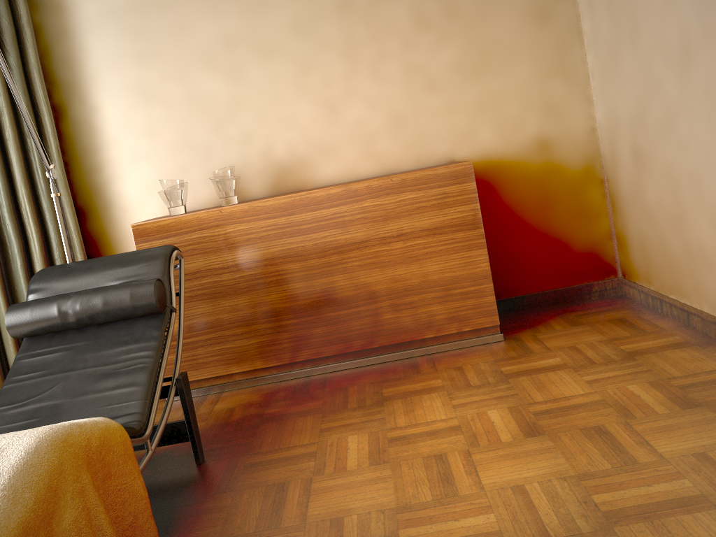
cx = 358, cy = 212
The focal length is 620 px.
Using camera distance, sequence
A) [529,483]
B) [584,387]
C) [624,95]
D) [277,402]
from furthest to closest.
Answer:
1. [624,95]
2. [277,402]
3. [584,387]
4. [529,483]

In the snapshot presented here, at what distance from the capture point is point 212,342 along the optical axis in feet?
9.91

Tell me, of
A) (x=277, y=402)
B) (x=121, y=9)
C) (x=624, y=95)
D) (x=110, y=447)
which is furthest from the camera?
(x=121, y=9)

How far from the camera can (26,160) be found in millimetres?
3117

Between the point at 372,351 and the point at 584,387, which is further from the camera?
the point at 372,351

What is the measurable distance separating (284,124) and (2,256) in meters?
1.55

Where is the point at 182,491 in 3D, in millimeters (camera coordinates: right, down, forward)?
(-597, 945, 2098)

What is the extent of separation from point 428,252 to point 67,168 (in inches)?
79.8

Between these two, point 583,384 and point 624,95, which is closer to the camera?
point 583,384

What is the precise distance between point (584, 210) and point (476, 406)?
1.55 metres

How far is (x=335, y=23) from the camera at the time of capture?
11.0 ft

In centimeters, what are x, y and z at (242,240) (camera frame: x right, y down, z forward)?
(-56, 13, 298)

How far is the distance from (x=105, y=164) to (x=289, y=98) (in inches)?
42.3

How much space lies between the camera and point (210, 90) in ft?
11.0

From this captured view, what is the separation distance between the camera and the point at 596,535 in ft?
4.87

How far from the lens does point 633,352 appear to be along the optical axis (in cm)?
258

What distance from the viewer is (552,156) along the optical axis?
3.40 metres

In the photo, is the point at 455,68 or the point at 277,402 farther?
the point at 455,68

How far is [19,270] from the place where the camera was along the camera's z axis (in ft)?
9.84

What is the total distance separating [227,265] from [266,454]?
1.01 meters

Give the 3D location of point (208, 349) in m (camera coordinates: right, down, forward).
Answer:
(-0.73, 0.67, 3.02)

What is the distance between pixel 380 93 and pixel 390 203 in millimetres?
727

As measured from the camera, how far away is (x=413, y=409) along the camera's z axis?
242 cm
